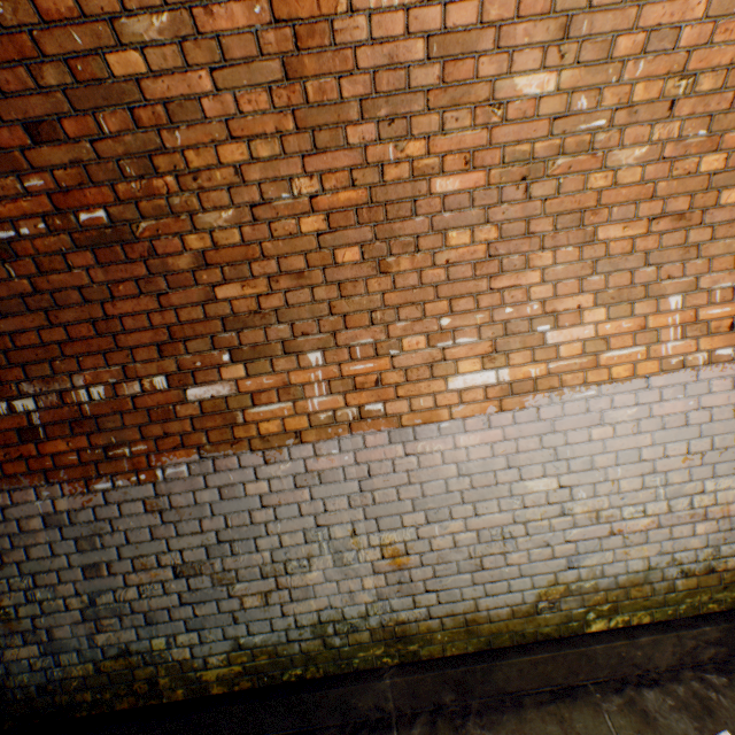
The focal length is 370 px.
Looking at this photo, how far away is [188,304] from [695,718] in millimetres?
3767

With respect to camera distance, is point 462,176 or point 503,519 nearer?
point 462,176

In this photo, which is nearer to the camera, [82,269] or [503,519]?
[82,269]

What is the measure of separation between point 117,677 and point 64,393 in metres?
1.88

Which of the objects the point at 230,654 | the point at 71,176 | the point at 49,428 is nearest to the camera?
the point at 71,176

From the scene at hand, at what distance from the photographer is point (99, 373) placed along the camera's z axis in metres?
2.15

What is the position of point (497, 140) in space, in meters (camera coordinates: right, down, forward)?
(0.66, -1.14, 1.85)

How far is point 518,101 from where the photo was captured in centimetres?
176

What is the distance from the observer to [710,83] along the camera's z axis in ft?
5.89

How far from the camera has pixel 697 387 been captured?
2.29m

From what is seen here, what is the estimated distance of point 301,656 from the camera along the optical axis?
7.89 ft

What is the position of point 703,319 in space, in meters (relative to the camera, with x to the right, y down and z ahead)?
(2.04, -0.29, 2.24)

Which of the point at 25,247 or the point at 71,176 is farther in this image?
the point at 25,247

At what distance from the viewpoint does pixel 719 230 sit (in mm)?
2125

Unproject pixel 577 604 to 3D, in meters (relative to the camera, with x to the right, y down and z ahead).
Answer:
(1.38, 1.56, 2.42)

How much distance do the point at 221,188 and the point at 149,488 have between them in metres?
1.80

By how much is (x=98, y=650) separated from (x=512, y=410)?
306 centimetres

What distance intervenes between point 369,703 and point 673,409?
8.76 ft

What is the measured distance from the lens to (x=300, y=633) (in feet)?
7.84

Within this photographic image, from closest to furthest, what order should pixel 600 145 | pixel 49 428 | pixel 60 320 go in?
pixel 600 145, pixel 60 320, pixel 49 428

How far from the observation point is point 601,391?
2.28 meters

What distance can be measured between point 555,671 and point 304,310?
2756 millimetres

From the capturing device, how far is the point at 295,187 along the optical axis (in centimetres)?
188
